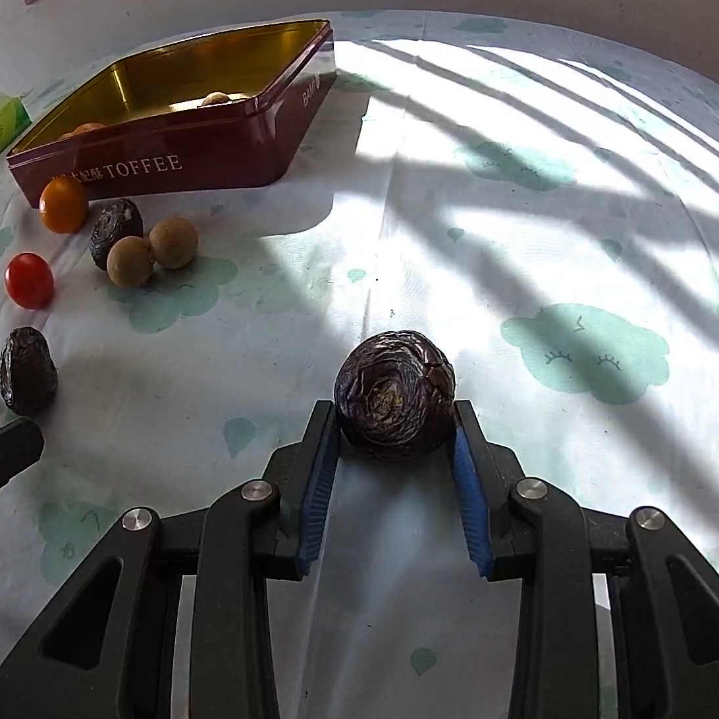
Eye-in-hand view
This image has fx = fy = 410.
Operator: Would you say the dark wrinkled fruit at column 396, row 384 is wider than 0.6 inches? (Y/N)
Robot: Y
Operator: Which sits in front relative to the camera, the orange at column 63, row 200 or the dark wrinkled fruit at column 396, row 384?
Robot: The dark wrinkled fruit is in front.
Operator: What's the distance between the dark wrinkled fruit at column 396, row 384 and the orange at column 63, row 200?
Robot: About 0.225 metres apart.
